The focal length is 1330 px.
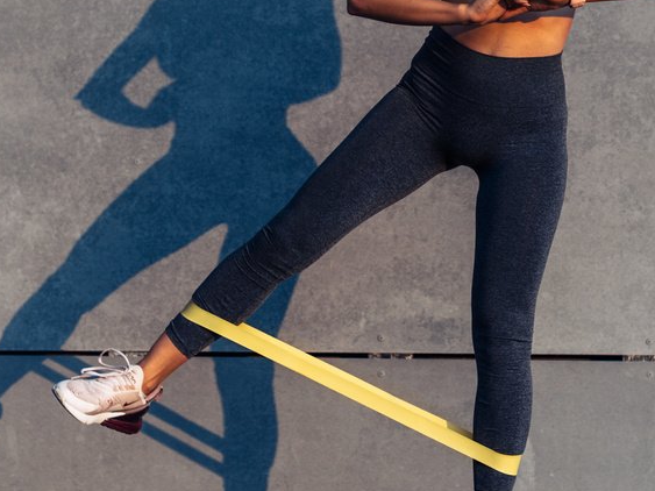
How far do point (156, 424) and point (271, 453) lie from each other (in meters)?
0.34

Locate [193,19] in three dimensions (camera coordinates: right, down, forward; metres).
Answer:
(-0.38, -0.65, 3.77)

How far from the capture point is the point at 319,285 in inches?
149

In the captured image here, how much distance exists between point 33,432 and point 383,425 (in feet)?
3.24

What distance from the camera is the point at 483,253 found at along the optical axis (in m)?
3.15

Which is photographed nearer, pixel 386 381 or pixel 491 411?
pixel 491 411

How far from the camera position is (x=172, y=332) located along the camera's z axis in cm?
321

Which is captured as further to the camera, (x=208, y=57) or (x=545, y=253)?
(x=208, y=57)

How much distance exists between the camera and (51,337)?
12.5 ft

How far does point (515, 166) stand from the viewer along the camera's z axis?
3.08m

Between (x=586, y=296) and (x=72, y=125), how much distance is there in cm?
154

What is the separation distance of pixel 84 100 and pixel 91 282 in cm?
52

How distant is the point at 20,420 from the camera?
12.4ft

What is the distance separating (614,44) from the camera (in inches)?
149

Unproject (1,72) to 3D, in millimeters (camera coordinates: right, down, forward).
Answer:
(-933, -494, 3779)

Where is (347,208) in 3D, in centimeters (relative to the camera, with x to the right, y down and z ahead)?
(5, -9, 308)

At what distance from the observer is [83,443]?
3.80m

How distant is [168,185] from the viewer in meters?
3.80

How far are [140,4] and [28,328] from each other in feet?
3.21

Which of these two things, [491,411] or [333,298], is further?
[333,298]

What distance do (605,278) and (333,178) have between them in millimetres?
1079
